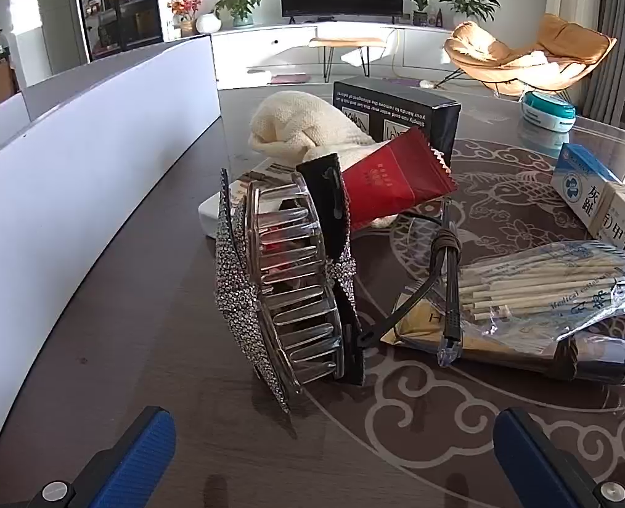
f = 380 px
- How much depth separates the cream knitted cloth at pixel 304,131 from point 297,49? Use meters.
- 2.25m
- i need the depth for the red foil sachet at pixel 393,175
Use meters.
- 0.16m
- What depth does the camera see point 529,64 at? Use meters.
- 1.31m
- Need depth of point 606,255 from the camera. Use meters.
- 0.14m
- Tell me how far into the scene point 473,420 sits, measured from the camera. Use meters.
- 0.12m
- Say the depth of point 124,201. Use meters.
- 0.25m
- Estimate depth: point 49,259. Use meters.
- 0.17m
